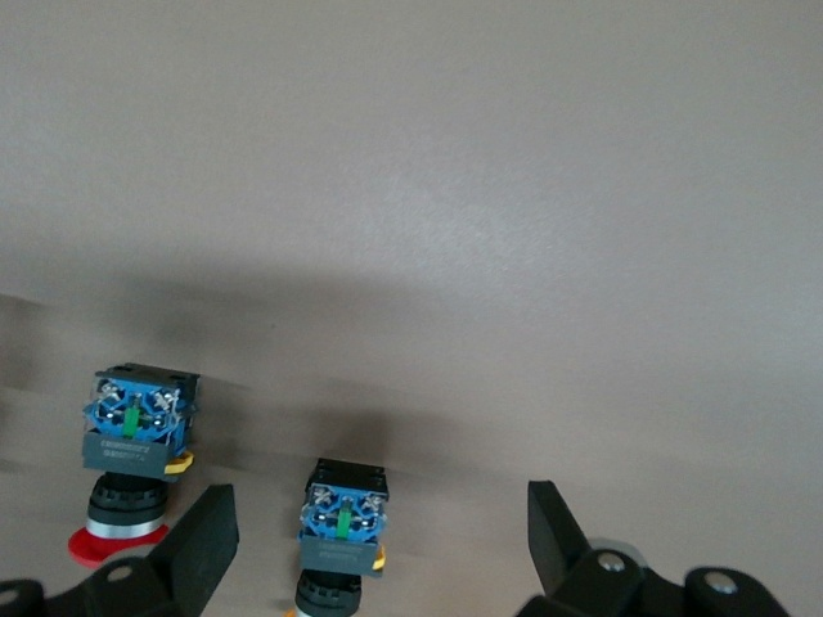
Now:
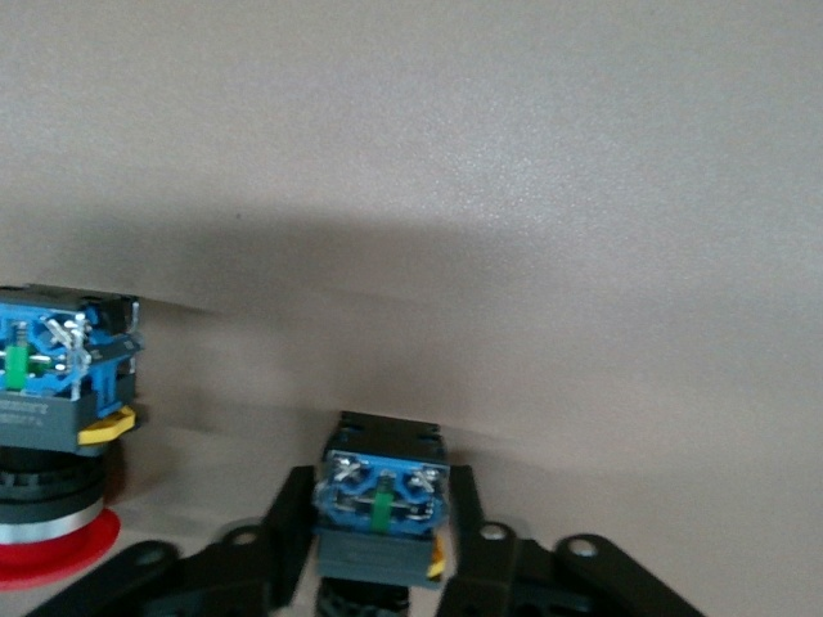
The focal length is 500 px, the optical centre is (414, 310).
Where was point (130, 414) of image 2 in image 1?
[190, 455]
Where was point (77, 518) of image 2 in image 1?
[150, 525]
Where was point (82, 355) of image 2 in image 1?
[175, 416]
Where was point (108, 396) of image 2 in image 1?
[179, 442]
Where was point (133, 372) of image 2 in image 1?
[191, 425]
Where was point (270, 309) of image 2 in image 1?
[287, 388]
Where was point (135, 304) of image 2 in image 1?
[198, 380]
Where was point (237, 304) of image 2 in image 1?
[266, 384]
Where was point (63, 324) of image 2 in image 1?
[164, 396]
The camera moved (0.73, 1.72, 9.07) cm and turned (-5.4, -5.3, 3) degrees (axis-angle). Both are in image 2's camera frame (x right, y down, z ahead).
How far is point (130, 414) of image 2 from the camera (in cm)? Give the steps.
Match in image 1: (190, 455)
Lens distortion: small
Without the rotation = (190, 455) rotated by (5.4, 5.3, -3) degrees = (254, 411)
Disparity in x = 254 - 130 = 124 px
Pixels from centre = 254 - 414 = -160 px
Depth = (focal length * move right - pixels from centre * move ahead) / disparity = (500 * 0.73 - (-160) * 9.07) / 124 = (365 - (-1451.2)) / 124 = 1816.2 / 124 = 14.6 cm
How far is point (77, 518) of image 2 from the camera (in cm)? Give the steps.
Match in image 1: (150, 525)
Lens distortion: small
Without the rotation = (150, 525) rotated by (5.4, 5.3, -3) degrees = (224, 475)
Disparity in x = 224 - 77 = 147 px
Pixels from centre = 224 - 414 = -190 px
Depth = (focal length * move right - pixels from centre * move ahead) / disparity = (500 * 0.73 - (-190) * 9.07) / 147 = (365 - (-1723.3)) / 147 = 2088.3 / 147 = 14.2 cm
